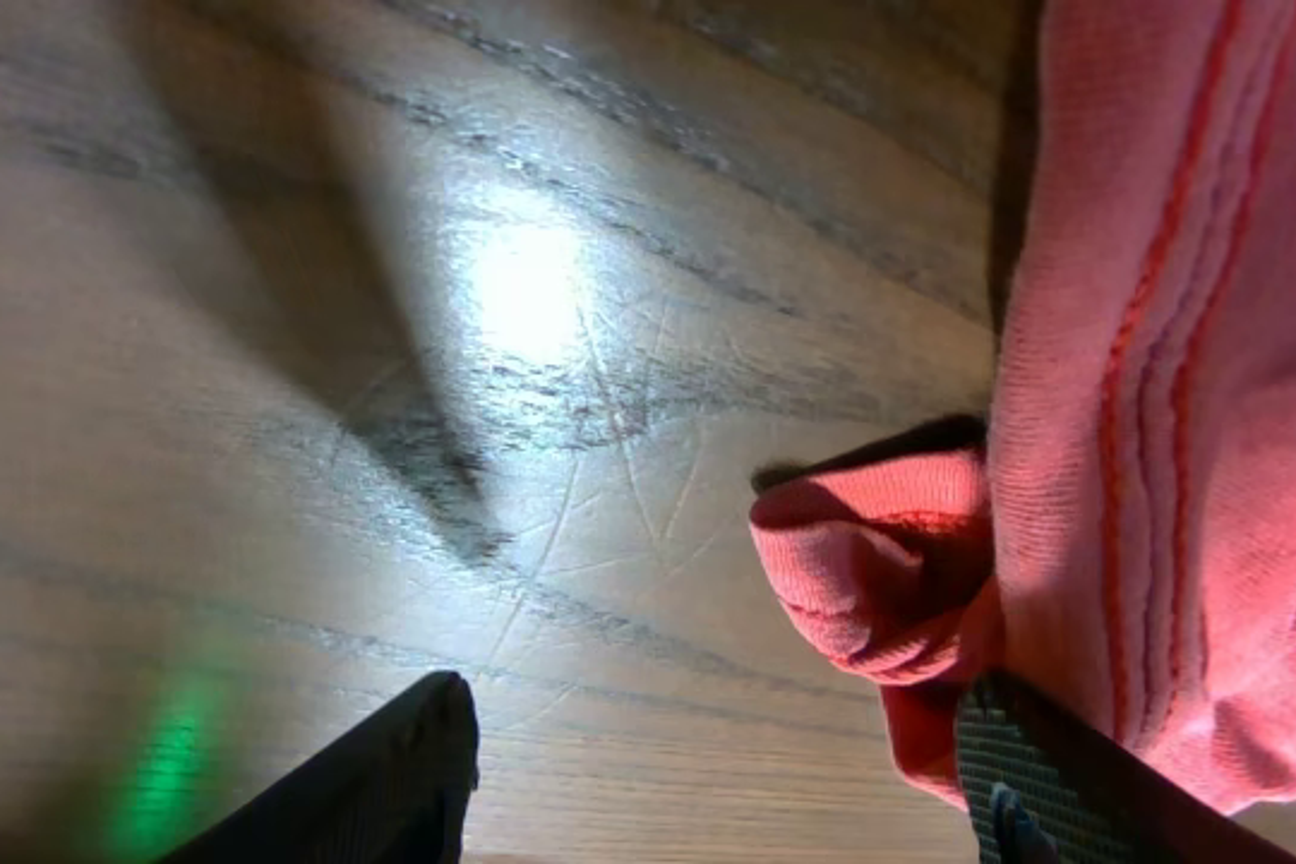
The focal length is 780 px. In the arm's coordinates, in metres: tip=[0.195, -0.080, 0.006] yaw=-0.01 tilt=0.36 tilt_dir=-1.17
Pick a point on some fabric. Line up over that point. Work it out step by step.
Fabric: at (1292, 488)
Going straight down, the gripper lands at: (692, 569)
Offset right in the picture ~ 0.068 m
Offset up in the picture ~ 0.025 m
Picture right, in the arm's axes = (cos(yaw), sin(yaw)) = (cos(-0.01), sin(-0.01)) = (1.000, -0.010)
Picture up, in the arm's axes = (-sin(yaw), cos(yaw)) = (0.010, 1.000)
Move = offset right * picture right + offset up * picture up = 0.068 * (1.000, -0.010) + 0.025 * (0.010, 1.000) = (0.068, 0.024) m
Goal = tip + move = (0.195, -0.080) + (0.068, 0.024) = (0.263, -0.056) m
Length of the move = sqrt(0.068**2 + 0.024**2) = 0.072 m
Already lined up (within 0.02 m)? 0.072 >= 0.02, so no
